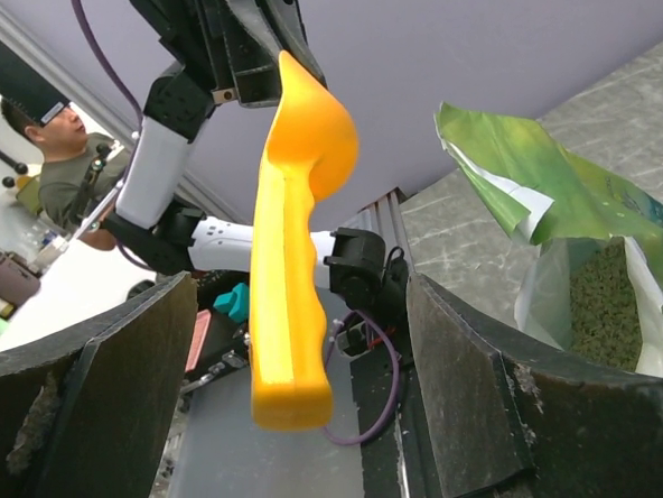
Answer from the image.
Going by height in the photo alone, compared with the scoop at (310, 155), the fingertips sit lower.
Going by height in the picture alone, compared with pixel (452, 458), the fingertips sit higher.
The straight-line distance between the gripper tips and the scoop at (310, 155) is 0.063 metres.
